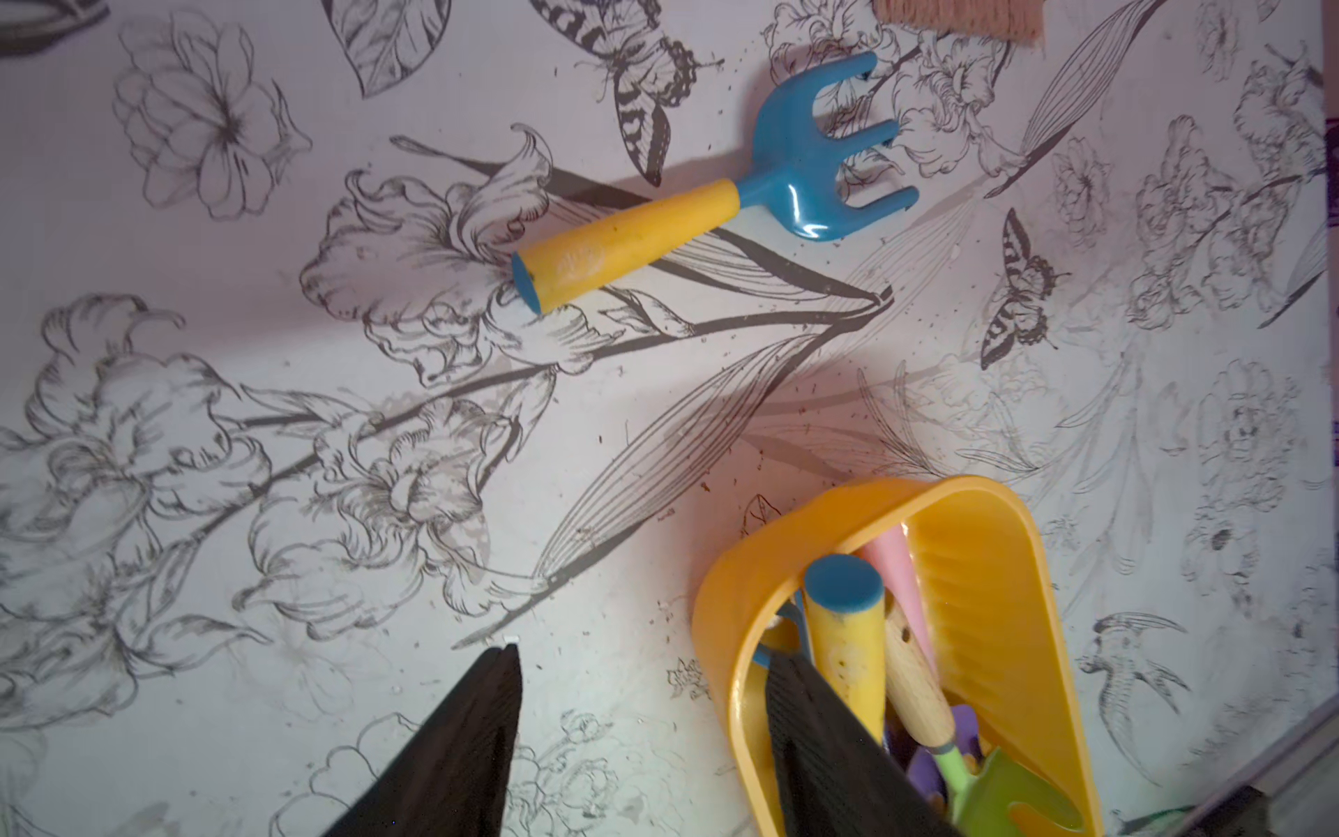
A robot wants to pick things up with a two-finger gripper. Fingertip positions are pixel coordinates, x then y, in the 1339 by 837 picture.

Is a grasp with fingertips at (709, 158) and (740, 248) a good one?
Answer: Yes

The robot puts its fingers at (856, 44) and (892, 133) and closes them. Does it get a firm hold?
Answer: No

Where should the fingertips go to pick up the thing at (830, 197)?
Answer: [[702, 164], [731, 250]]

